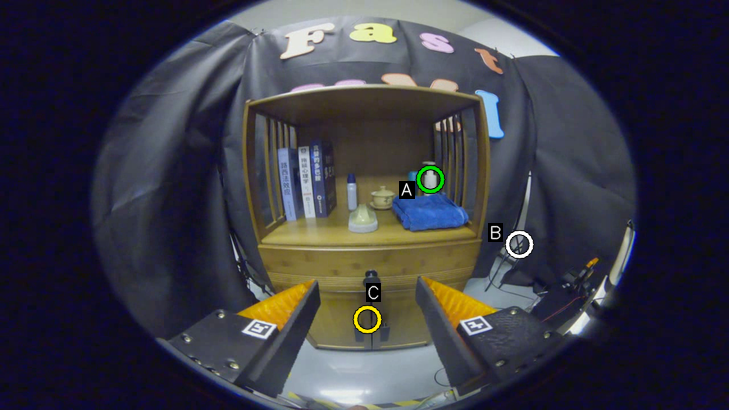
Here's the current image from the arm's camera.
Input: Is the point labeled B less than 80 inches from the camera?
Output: yep
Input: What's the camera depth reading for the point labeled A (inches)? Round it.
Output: about 25 inches
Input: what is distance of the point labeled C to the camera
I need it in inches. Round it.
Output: about 19 inches
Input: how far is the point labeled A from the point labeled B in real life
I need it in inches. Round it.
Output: about 43 inches
